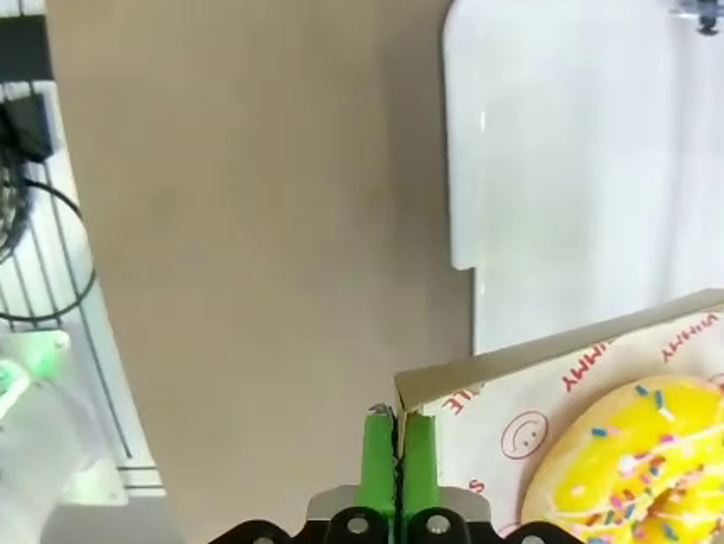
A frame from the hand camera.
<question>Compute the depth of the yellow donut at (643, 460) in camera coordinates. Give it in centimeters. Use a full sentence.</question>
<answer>Measured from the camera, the yellow donut at (643, 460) is 16 centimetres away.</answer>
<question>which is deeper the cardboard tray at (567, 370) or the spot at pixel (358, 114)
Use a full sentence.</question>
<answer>Of the cardboard tray at (567, 370) and the spot at pixel (358, 114), the more distant from the viewpoint is the spot at pixel (358, 114).</answer>
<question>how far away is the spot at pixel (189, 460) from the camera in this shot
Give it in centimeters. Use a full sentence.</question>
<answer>The camera sees the spot at pixel (189, 460) at a depth of 46 centimetres.</answer>
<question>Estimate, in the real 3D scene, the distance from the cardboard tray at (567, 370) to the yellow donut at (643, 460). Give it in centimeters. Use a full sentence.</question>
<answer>As the crow flies, the cardboard tray at (567, 370) to the yellow donut at (643, 460) is 3 centimetres.</answer>
